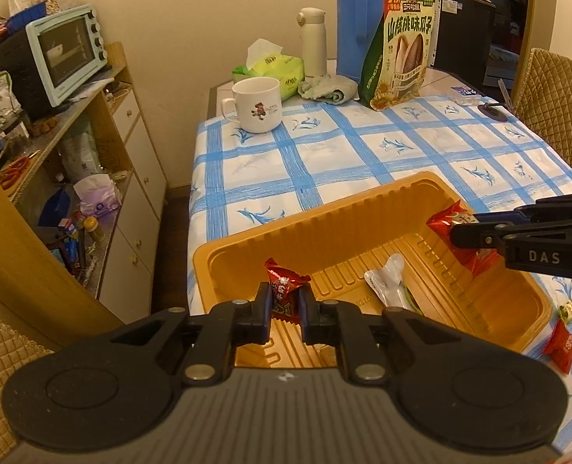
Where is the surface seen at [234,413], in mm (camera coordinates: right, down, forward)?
(-10, 36, 49)

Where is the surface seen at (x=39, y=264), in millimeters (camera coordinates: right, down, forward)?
(-553, 81, 475)

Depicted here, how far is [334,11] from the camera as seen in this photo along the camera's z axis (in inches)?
37.00

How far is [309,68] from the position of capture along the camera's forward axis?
26.31 inches

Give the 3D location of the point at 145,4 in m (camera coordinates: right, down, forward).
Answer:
(-0.559, -0.891, 0.773)

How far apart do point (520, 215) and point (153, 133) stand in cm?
141.9

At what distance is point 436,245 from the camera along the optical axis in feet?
0.993

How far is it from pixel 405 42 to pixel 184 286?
1131 mm

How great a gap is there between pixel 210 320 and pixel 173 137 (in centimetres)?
137.7

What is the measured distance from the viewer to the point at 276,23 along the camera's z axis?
960mm

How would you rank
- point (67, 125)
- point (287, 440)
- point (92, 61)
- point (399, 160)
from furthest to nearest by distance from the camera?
point (92, 61)
point (67, 125)
point (399, 160)
point (287, 440)

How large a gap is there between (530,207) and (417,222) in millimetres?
160

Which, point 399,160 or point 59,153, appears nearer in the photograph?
point 399,160

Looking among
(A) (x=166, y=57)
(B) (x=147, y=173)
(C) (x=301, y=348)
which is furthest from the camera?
(B) (x=147, y=173)

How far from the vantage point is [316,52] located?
635 millimetres

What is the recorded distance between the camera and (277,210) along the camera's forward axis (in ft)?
1.206

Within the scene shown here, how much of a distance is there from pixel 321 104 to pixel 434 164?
0.895ft

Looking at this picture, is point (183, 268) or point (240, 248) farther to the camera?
point (183, 268)

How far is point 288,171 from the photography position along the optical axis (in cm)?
41.8

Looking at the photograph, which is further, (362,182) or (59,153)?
(59,153)

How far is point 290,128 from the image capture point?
1.645 ft

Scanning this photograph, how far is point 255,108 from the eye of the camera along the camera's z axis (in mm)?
451

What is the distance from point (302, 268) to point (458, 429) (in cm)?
25.7
